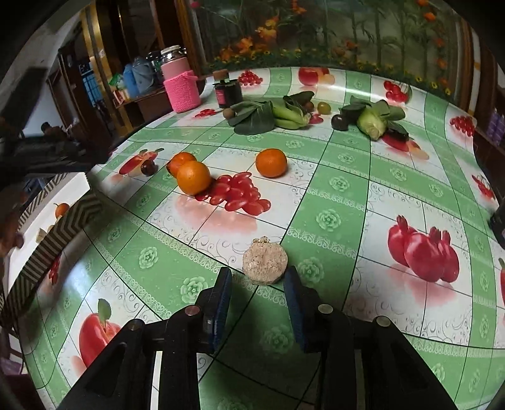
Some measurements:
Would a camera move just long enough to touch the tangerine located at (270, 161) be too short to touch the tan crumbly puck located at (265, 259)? no
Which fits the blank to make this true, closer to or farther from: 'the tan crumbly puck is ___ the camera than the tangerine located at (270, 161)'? closer to
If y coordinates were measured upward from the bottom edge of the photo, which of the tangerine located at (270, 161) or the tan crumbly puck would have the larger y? the tangerine
